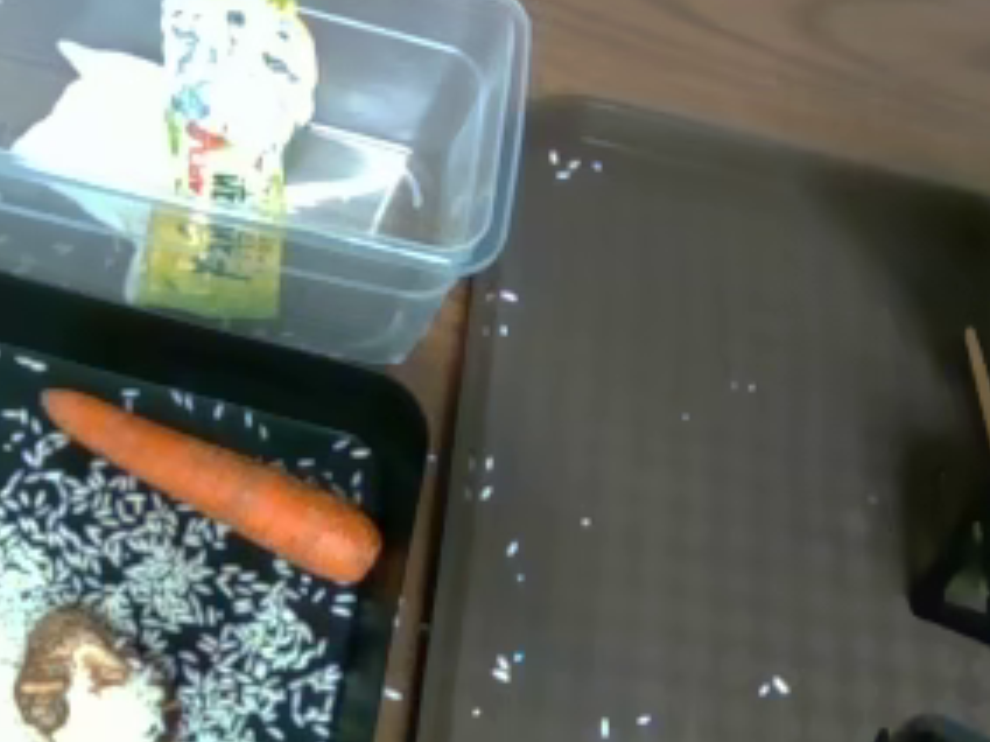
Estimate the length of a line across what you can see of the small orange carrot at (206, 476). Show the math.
Physical size ≈ 13.6 cm
Edge pixels: (43, 395), (371, 559)
Size in pixels = √((371 − 43)² + (559 − 395)²) = 367 px
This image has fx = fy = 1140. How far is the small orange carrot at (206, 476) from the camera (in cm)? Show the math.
Distance = focal length × physical size / size in pixels = 1140 × 13.6 / 367 = 42.2 cm
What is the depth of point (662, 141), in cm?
53.9
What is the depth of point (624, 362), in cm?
48.2
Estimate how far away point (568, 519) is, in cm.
44.6
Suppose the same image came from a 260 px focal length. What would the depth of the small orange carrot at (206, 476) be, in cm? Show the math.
Distance = focal length × physical size / size in pixels = 260 × 13.6 / 367 = 9.6 cm
